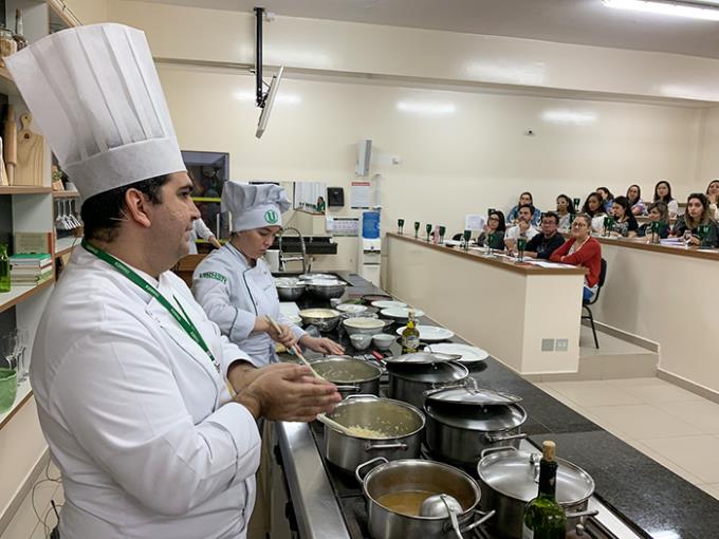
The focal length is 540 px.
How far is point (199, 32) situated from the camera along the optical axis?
5.40 metres

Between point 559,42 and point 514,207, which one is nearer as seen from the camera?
point 559,42

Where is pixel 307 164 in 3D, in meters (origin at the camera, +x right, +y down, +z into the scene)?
(-0.73, -1.48, 7.61)

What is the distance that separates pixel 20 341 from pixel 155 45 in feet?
11.7

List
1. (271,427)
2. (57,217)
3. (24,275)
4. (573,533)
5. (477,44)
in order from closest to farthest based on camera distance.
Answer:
(573,533) < (271,427) < (24,275) < (57,217) < (477,44)

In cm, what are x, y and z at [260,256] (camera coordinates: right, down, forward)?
(-42, -6, 229)

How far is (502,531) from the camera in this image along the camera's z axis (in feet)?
3.38

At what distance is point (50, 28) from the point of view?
123 inches

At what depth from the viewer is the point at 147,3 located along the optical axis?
17.2 ft

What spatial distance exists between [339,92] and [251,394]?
702cm

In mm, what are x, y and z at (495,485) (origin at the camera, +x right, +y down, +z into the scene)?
(277, 440, 1104)

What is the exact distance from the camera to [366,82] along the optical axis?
24.9 feet

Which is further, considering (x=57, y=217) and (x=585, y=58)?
(x=585, y=58)

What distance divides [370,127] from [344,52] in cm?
204

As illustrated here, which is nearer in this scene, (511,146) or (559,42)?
(559,42)

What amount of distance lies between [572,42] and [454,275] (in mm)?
3040

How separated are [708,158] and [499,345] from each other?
6.43 m

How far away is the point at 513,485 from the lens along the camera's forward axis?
111 cm

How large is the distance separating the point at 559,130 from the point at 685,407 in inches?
206

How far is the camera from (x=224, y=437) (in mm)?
927

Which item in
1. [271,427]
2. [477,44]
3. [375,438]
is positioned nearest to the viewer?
[375,438]

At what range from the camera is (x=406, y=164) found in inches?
310

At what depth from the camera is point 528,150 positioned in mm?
8234
